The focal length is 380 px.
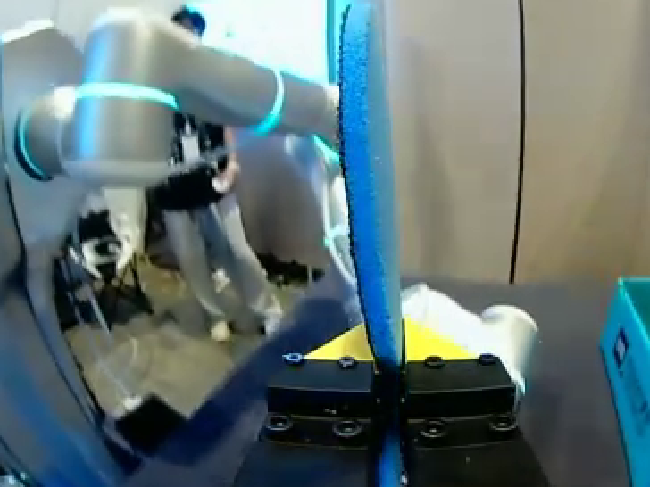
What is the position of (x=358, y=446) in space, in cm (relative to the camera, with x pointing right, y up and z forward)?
(0.5, -4.4, 7.2)

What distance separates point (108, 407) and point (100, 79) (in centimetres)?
171.1

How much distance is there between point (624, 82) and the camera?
1125mm

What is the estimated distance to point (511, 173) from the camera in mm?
1386

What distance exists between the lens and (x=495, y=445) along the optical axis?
0.07m

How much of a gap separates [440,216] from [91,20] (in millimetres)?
2938

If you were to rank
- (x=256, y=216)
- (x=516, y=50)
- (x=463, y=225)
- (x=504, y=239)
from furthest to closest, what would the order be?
(x=256, y=216) > (x=463, y=225) > (x=504, y=239) > (x=516, y=50)

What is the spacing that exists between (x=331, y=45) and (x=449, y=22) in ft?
2.04

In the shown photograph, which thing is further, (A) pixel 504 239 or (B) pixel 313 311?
(A) pixel 504 239

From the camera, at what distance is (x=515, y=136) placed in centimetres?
131.6

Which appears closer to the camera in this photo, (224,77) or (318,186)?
(224,77)

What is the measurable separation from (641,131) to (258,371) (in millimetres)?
1773

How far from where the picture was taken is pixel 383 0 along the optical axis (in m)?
1.66

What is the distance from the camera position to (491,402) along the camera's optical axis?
0.253 ft

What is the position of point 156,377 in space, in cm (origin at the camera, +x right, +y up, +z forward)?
(-87.3, -69.9, 170.2)

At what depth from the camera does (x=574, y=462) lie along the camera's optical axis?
36.3 cm

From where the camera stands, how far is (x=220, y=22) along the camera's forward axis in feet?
6.16
